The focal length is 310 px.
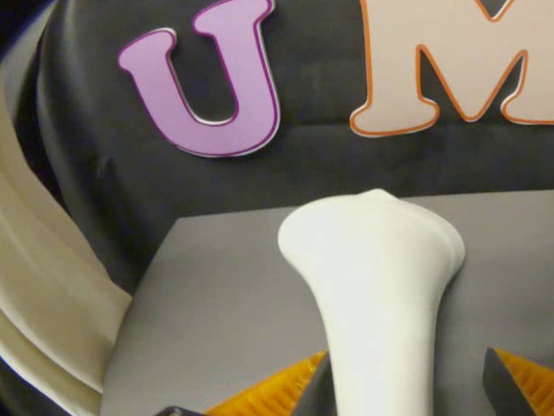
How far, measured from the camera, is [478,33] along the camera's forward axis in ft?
0.770

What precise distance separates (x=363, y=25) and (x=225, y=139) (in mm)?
247

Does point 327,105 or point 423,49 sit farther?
point 327,105

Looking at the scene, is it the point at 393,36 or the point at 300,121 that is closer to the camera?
the point at 393,36

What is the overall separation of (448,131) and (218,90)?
0.308 meters

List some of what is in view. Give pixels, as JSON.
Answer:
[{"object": "white garment steamer", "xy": [379, 284]}, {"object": "cream-coloured garment", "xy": [17, 265]}]

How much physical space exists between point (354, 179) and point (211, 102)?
242 mm

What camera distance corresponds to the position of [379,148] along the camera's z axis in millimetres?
375

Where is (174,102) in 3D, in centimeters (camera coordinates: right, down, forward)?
(-16.9, -17.1, 41.0)

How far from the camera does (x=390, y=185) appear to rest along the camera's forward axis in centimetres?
40.6

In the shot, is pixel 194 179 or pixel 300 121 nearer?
pixel 300 121

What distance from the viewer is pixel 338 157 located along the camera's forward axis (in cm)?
40.3

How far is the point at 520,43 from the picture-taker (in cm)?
21.9

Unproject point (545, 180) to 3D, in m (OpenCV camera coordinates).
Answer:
(0.374, -0.058, 0.315)

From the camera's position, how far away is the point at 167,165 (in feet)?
1.627

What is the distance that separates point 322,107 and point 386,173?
0.136 meters

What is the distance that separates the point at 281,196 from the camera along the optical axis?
18.69 inches

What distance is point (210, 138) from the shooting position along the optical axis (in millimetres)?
437
